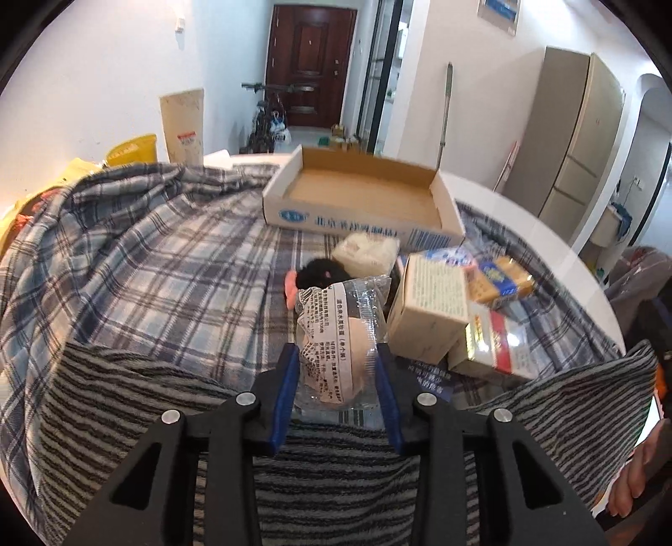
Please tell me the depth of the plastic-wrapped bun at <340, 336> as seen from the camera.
0.114 metres
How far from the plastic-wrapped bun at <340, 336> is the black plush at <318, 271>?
0.092 metres
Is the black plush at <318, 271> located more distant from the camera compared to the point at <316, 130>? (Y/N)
N
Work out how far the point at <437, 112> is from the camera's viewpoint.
1.221 metres
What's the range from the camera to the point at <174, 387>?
0.118 metres
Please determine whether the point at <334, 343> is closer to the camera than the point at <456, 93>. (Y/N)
Y
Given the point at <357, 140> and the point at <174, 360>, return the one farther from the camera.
the point at <357, 140>
